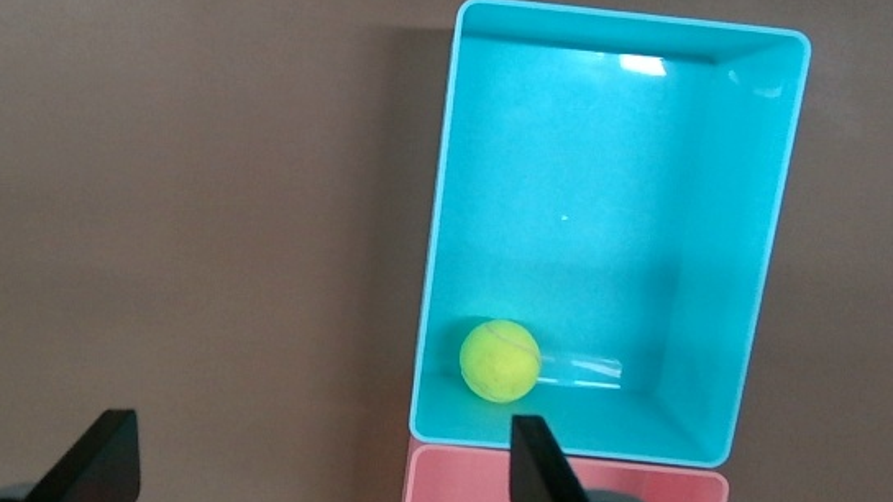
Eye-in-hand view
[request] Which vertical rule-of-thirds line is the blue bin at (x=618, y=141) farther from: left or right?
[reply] left
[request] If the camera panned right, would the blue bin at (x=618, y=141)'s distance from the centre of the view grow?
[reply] no
